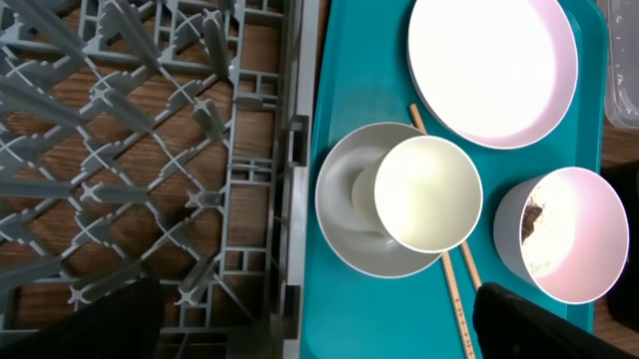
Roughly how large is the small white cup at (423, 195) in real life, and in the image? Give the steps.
True size: about 7.9 cm
Endpoints: (383, 155), (466, 238)
Size in pixels = sqrt((466 - 383)^2 + (238 - 155)^2) = 117 px
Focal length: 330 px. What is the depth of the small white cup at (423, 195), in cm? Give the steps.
Depth = focal length * true size / size in pixels = 330 * 7.9 / 117 = 22.3 cm
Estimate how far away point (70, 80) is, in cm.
25.2
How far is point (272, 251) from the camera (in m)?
0.26
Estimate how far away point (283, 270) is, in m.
0.19
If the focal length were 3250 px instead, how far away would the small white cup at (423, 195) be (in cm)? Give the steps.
Depth = focal length * true size / size in pixels = 3250 * 7.9 / 117 = 219.4 cm
